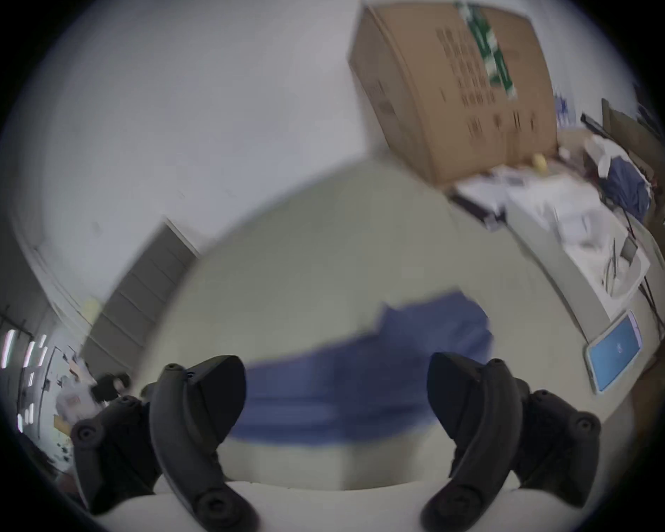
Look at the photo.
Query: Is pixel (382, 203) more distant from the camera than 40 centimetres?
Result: Yes
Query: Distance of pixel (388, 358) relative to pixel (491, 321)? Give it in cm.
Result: Approximately 16.5 centimetres
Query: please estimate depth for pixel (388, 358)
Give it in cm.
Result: Approximately 26.8 centimetres
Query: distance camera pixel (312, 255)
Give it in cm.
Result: Approximately 54.7 centimetres
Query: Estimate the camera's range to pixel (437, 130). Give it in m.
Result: Approximately 0.365 metres
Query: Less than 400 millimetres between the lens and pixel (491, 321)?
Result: Yes
